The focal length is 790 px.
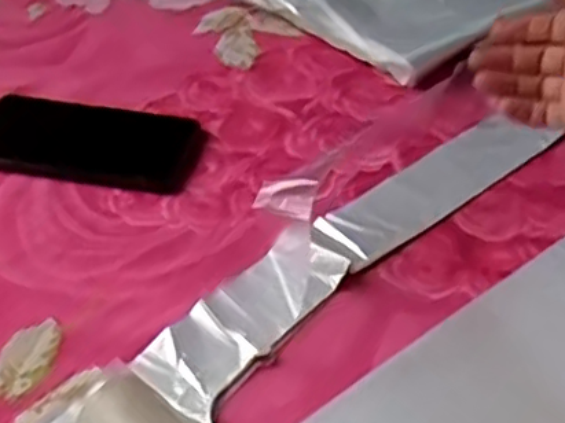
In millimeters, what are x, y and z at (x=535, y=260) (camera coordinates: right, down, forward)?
(155, 30, 478)

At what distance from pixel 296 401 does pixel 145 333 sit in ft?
0.322

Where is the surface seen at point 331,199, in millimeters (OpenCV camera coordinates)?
(33, -8, 525)

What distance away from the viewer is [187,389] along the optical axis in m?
0.420

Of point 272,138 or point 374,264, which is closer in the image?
point 374,264

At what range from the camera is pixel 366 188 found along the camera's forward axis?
21.53 inches

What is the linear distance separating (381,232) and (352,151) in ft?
0.273

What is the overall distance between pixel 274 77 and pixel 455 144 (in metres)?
0.162

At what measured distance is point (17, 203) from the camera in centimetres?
53.2

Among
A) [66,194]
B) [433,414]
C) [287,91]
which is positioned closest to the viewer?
[433,414]

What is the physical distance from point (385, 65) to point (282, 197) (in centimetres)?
20.9

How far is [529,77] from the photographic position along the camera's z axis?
448 mm

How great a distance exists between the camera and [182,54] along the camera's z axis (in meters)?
0.667

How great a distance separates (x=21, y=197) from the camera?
1.762 feet

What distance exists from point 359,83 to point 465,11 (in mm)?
118

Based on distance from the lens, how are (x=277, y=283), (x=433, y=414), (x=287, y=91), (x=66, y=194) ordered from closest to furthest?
(x=433, y=414), (x=277, y=283), (x=66, y=194), (x=287, y=91)

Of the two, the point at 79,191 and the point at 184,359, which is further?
the point at 79,191

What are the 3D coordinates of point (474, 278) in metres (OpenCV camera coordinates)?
(0.118, 0.041, 0.480)

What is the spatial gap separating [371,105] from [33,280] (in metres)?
0.282

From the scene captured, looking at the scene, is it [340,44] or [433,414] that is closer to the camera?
[433,414]

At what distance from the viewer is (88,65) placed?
650mm

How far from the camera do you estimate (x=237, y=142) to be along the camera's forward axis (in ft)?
1.910

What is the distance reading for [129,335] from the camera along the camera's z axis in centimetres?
45.2
